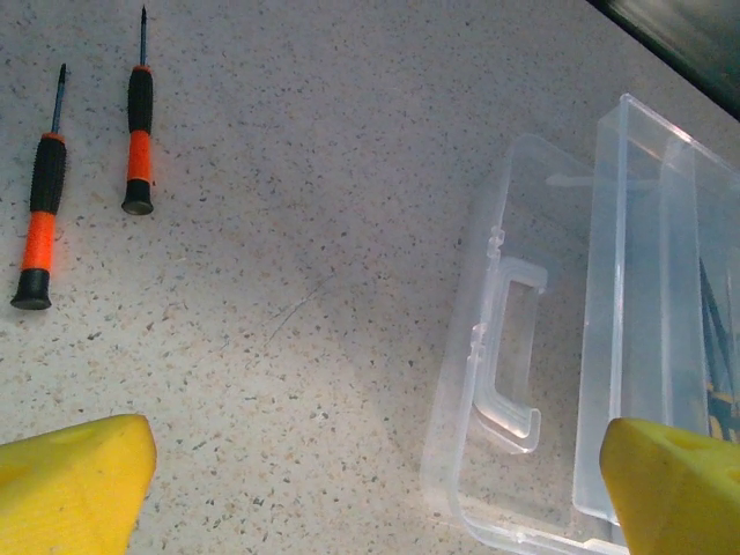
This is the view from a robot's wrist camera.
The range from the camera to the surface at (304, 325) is 27.4 centimeters.
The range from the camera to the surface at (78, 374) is 22.0 centimeters.
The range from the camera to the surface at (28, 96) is 24.8 centimeters.
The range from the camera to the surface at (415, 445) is 28.1 centimeters.
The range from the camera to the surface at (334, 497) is 25.1 centimeters.
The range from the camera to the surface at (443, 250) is 33.5 centimeters.
